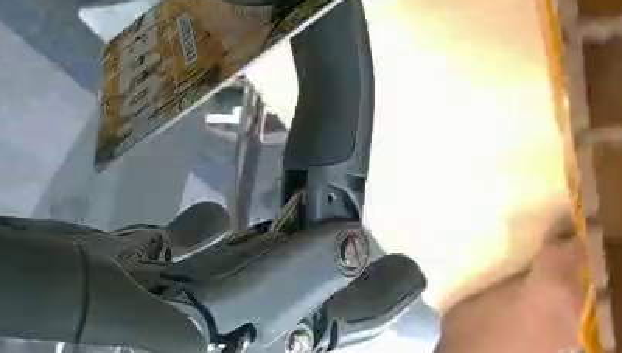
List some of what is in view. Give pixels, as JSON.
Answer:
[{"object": "card", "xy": [297, 5]}]

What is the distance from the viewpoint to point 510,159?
0.35 m

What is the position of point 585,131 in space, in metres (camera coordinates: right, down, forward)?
(0.056, -0.009, 0.140)

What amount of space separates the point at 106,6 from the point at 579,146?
1629 mm

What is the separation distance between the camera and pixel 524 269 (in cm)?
49.2

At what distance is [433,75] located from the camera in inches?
11.51

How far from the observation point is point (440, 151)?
1.155ft

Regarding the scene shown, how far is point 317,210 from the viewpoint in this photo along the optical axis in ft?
0.43

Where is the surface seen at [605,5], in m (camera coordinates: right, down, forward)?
(0.054, -0.032, 0.123)

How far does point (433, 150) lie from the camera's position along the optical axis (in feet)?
1.15

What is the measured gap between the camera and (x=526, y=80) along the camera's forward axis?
29.1cm

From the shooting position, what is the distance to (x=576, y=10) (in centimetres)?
12.5
